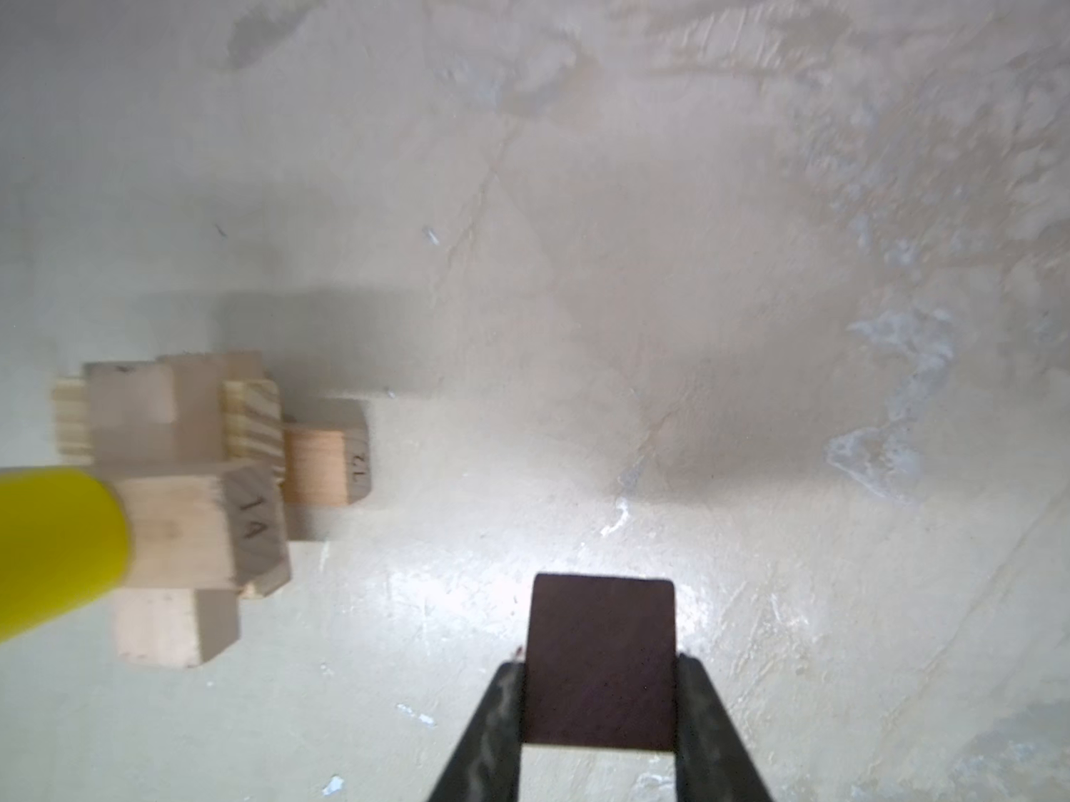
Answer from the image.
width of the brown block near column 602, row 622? 28 mm.
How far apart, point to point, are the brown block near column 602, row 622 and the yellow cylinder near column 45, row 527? 109 mm.
